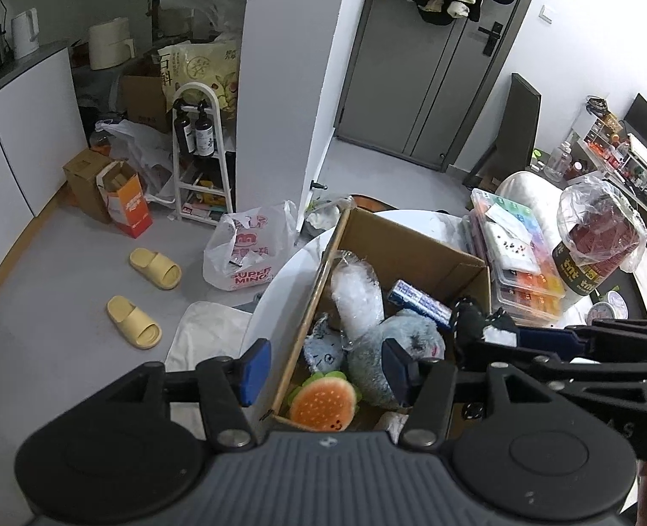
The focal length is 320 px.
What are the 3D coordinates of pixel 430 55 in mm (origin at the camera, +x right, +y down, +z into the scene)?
(564, -1111, 1361)

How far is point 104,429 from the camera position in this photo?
0.170 ft

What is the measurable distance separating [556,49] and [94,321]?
251.4cm

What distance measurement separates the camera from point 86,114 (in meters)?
1.20

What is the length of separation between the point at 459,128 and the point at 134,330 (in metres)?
1.91

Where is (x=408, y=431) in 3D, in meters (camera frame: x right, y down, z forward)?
(0.019, 0.037, 0.061)

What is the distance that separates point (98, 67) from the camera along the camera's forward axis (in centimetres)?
105.8

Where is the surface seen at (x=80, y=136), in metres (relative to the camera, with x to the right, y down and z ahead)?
(-1.227, -0.646, 1.158)

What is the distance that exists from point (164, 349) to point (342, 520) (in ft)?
3.51

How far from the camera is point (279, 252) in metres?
1.07

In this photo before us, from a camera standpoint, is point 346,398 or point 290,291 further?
point 290,291

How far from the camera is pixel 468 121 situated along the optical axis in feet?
5.21

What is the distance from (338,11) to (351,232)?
0.66 meters

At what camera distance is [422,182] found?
177.0cm

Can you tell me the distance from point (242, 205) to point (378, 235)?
969 millimetres

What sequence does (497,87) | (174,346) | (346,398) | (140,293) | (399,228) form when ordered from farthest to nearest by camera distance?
(497,87), (140,293), (174,346), (399,228), (346,398)

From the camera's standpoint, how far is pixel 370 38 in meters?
1.36

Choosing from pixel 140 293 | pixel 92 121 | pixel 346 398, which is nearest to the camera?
pixel 346 398

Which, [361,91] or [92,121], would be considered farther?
[361,91]

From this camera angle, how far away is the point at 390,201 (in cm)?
160.2

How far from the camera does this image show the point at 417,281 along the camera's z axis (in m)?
0.34

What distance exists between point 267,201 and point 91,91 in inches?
47.05
